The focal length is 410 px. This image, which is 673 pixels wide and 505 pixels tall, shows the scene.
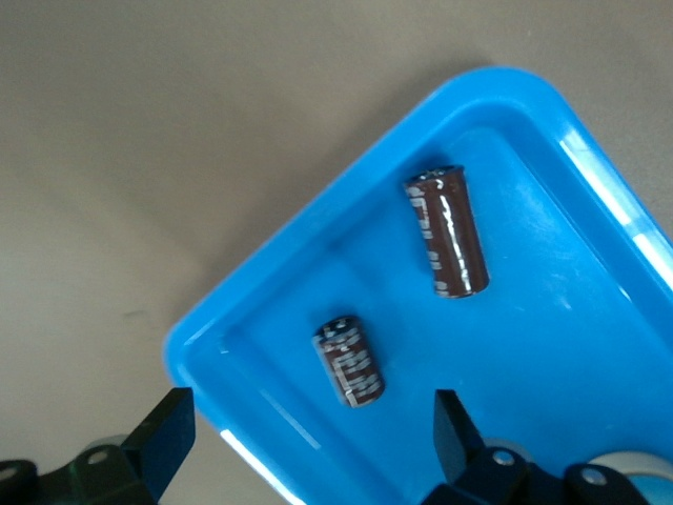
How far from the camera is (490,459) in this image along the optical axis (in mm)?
104

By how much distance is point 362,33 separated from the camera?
0.197 meters

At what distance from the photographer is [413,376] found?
0.253m

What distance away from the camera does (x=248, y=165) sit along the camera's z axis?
0.762 ft

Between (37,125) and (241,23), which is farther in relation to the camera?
(37,125)

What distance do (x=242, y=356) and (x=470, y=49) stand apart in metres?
0.226

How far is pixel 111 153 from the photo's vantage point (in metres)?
0.247

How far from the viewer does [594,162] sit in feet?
0.550

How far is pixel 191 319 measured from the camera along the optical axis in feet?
0.791

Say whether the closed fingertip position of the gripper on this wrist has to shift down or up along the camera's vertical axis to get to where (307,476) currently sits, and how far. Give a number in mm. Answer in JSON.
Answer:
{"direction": "down", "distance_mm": 87}

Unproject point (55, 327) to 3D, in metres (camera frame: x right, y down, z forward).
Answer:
(-0.216, 0.054, 0.306)

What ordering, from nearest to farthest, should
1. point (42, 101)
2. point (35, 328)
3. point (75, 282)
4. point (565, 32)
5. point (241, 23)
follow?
point (565, 32) → point (241, 23) → point (42, 101) → point (75, 282) → point (35, 328)

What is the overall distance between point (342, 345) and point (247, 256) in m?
0.082

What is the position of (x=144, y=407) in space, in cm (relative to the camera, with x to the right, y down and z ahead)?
(-15.2, 11.7, 31.5)

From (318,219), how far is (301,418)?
0.153 m

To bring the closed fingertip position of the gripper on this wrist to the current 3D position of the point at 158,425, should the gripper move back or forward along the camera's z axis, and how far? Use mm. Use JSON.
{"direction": "back", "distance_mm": 42}

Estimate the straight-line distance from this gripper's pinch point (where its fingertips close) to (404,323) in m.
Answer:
0.095

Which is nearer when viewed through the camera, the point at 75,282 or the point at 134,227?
the point at 134,227

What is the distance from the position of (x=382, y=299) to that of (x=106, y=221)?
18.5 centimetres

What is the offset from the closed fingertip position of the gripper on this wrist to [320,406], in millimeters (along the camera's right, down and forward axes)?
(-3, 40, 114)

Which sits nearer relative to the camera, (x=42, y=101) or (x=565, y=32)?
(x=565, y=32)

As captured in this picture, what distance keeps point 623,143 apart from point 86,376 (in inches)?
15.10

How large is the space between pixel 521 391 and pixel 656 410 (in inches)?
2.85

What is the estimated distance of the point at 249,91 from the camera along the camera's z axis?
21.8 centimetres

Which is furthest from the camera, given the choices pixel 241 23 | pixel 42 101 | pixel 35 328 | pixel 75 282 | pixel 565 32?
pixel 35 328

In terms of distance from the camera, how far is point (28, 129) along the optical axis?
253mm

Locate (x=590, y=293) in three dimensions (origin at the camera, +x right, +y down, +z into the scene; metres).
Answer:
(0.133, 0.019, 0.215)
